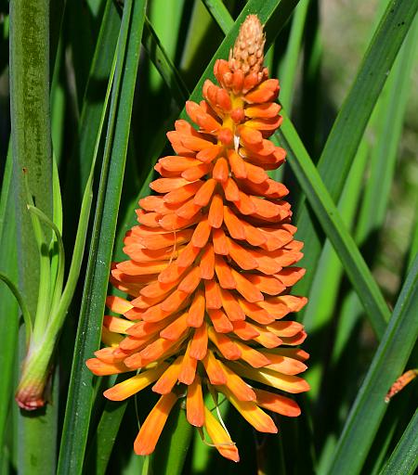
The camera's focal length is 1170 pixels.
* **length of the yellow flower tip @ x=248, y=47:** 20 mm.
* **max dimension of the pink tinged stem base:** 28 mm.
